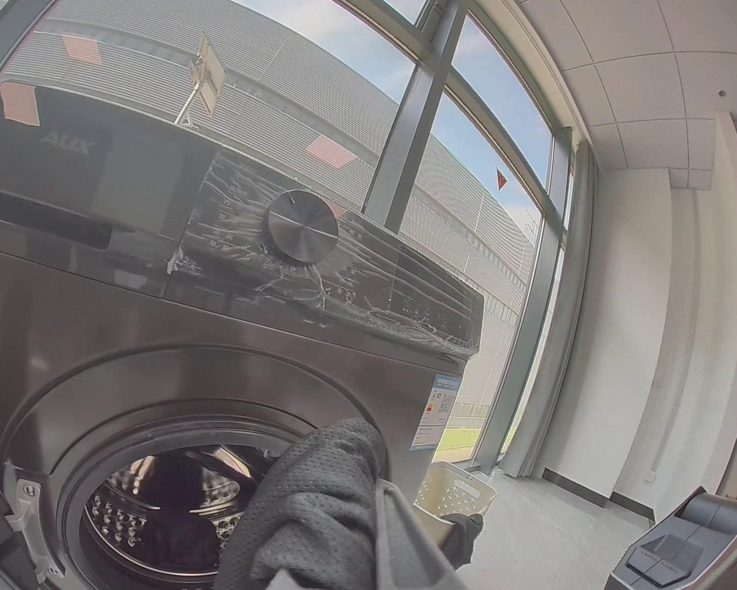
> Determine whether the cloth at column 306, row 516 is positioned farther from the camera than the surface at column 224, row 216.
No.
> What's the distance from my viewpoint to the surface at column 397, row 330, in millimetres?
286 millimeters.
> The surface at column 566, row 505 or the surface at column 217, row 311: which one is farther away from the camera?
The surface at column 566, row 505.
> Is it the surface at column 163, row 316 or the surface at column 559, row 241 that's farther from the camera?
The surface at column 559, row 241.
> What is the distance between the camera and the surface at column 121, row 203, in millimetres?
140 millimeters.
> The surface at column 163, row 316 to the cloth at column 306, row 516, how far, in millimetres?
180 millimeters.
